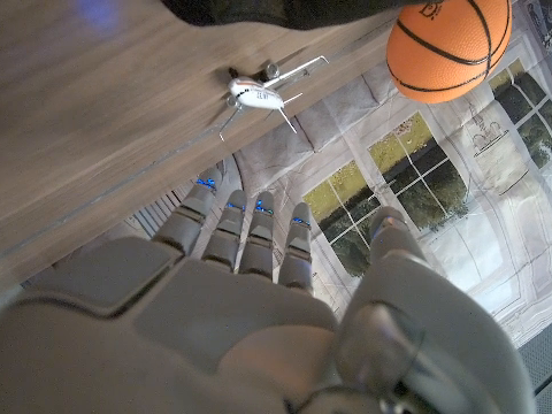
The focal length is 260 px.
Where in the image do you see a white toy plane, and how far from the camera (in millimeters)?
(259,93), 201 millimeters

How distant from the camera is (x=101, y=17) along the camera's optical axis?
0.096 metres

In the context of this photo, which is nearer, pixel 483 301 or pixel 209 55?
pixel 209 55

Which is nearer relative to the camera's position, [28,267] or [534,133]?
[28,267]

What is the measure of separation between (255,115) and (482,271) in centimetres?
64.5

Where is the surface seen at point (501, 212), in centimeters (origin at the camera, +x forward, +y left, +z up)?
(59.1, -54.8, -1.2)

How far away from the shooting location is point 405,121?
604 mm

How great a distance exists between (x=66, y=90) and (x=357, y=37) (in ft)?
0.978

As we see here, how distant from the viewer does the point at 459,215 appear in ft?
1.928

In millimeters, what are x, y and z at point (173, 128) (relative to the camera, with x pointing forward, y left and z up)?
(230, 89, 63)

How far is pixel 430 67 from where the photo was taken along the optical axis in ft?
0.863

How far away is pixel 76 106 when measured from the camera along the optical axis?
13.2 cm

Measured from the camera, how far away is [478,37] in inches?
9.38

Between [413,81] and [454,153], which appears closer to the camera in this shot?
[413,81]

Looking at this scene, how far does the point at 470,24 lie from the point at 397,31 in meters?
0.067

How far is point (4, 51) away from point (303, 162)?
53.3cm

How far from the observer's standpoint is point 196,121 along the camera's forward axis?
24.6 cm

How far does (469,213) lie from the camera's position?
58.7cm
